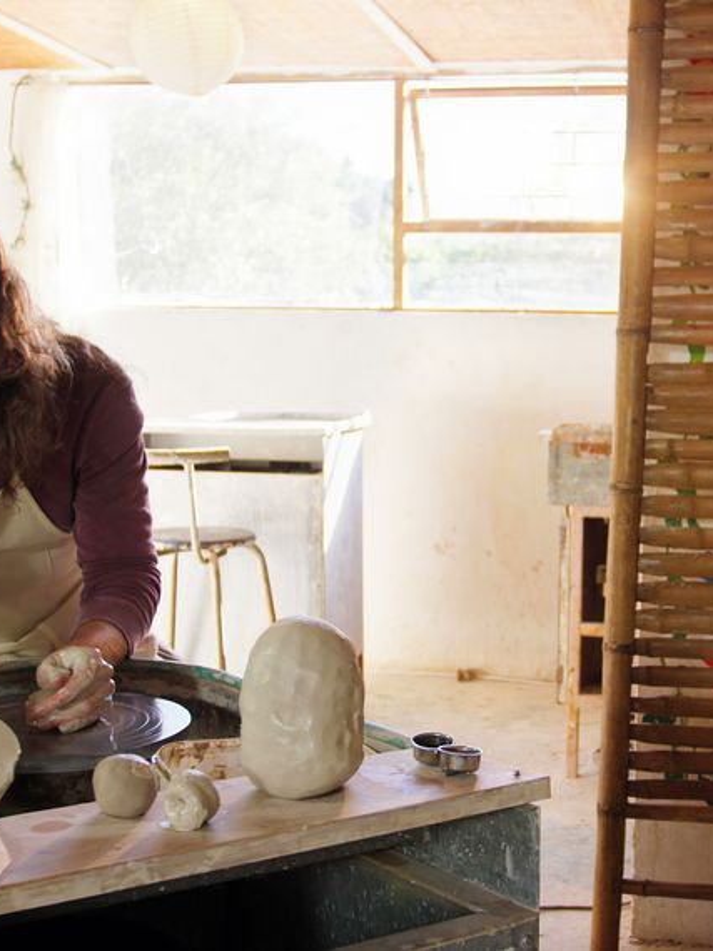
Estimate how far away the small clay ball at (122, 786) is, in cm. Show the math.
Endpoints: (92, 785), (161, 785)
Real size ≈ 7.2 cm
Size in pixels = 161 - 92 = 69 px
Focal length ≈ 1330 px
Distance from the camera = focal length × real size / size in pixels = 1330 × 7.2 / 69 = 138.8 cm
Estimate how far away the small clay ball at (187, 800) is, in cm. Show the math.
Endpoints: (189, 769), (189, 832)
Real size ≈ 6.4 cm
Size in pixels = 832 - 769 = 63 px
Distance from the camera = focal length × real size / size in pixels = 1330 × 6.4 / 63 = 135.1 cm
